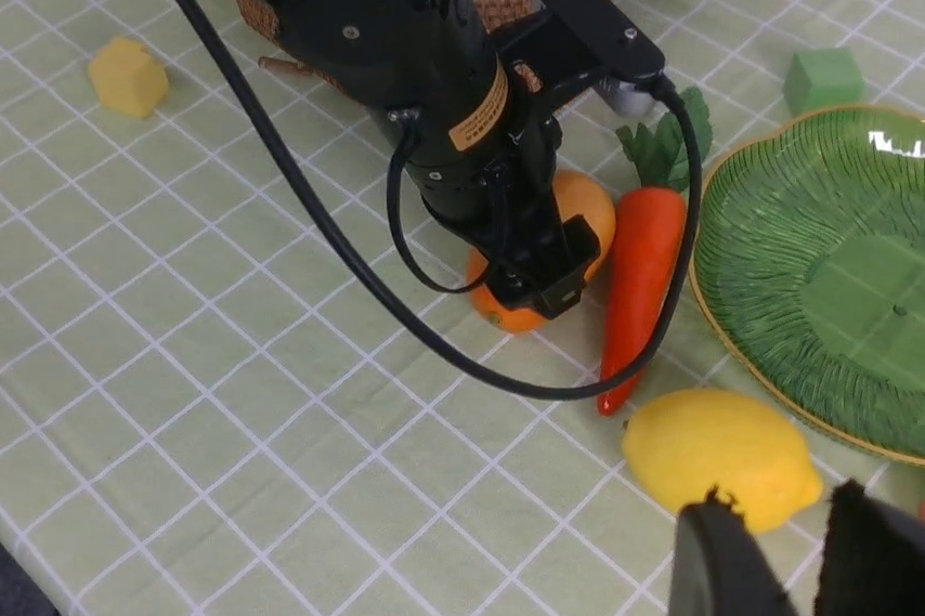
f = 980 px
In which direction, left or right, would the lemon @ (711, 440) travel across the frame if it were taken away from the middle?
right

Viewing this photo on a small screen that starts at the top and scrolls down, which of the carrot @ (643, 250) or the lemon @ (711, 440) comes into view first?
the carrot

